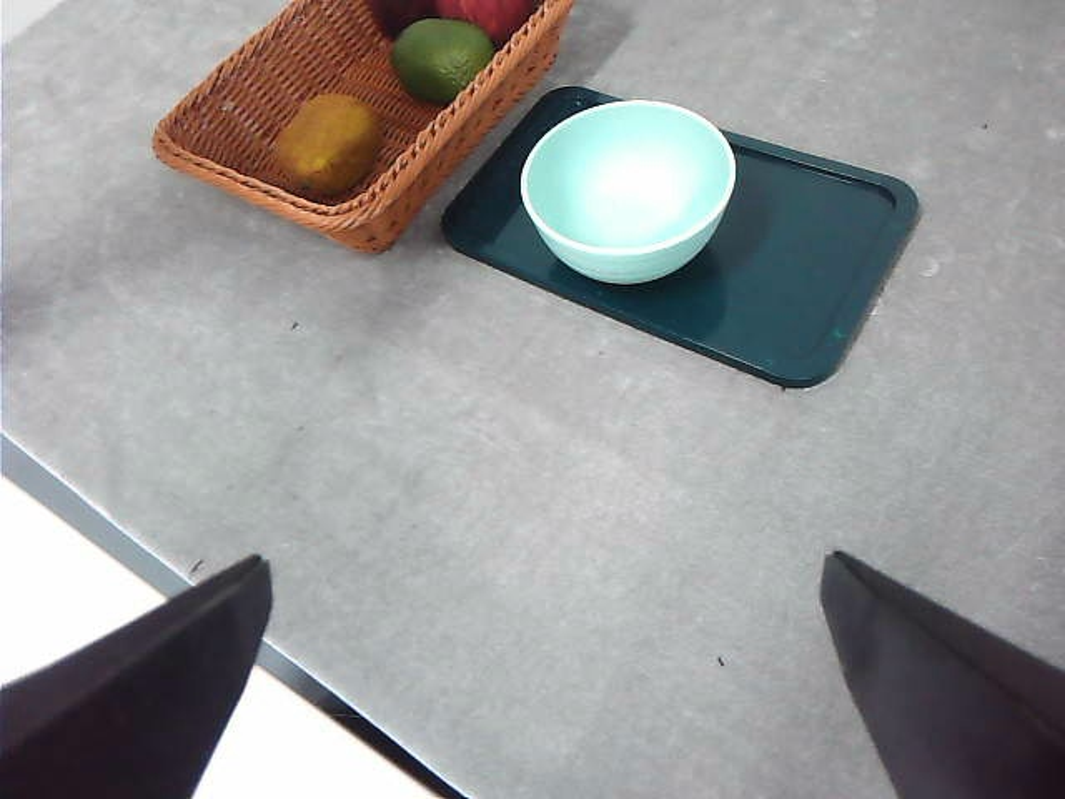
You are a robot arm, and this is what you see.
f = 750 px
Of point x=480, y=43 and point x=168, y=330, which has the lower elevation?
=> point x=168, y=330
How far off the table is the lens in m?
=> 0.364 m
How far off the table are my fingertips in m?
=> 0.243 m
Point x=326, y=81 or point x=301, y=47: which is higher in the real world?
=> point x=301, y=47
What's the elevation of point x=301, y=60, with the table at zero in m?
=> 0.038 m
